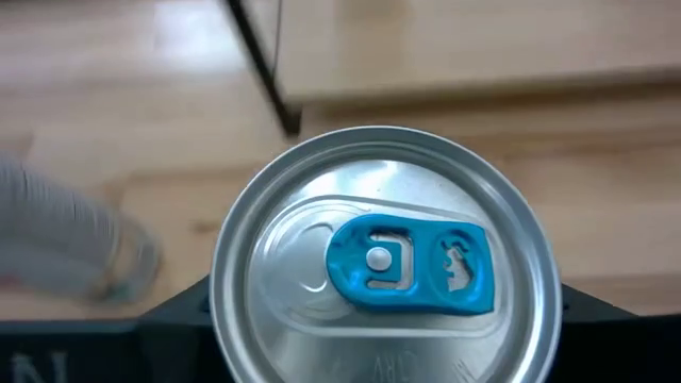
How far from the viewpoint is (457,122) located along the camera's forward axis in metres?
0.256

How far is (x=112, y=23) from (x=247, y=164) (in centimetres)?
23.4

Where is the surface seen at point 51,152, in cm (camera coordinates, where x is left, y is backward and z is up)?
(23.8, -28.3, 3.1)

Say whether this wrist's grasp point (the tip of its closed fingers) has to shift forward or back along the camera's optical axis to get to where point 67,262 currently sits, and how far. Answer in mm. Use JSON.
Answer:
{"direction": "forward", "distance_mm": 54}

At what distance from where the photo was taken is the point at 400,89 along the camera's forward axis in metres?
0.220

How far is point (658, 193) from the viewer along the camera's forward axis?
0.220m

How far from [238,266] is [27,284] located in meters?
0.151

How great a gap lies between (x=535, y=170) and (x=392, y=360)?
22.0 cm

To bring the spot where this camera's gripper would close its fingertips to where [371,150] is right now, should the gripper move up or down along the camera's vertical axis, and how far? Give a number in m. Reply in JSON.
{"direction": "up", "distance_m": 0.028}

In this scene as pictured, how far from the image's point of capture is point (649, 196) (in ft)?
0.720

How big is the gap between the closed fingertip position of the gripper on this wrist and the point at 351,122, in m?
0.170

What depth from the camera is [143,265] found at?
0.213 metres

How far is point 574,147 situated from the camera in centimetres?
24.0

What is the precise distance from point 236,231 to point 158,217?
207mm

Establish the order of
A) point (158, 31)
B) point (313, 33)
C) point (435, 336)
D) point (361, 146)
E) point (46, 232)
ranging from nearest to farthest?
point (435, 336) → point (361, 146) → point (46, 232) → point (313, 33) → point (158, 31)

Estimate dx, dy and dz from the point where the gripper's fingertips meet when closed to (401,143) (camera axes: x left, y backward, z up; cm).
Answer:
(-0.4, 2.6, 3.0)

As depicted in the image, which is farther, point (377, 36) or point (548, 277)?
point (377, 36)

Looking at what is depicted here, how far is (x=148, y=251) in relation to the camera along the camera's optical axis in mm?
219

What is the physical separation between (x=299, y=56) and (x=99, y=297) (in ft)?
0.634

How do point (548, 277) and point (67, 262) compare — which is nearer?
point (548, 277)

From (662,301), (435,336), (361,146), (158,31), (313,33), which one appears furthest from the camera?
(158,31)

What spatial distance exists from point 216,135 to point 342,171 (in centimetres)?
22.1

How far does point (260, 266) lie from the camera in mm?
69

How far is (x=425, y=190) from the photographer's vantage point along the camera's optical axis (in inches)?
3.03

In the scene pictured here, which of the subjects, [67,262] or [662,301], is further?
[662,301]

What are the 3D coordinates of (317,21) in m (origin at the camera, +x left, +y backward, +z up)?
(0.016, -0.252, 0.123)

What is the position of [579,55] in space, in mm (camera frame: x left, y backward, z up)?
(-150, -214, 84)
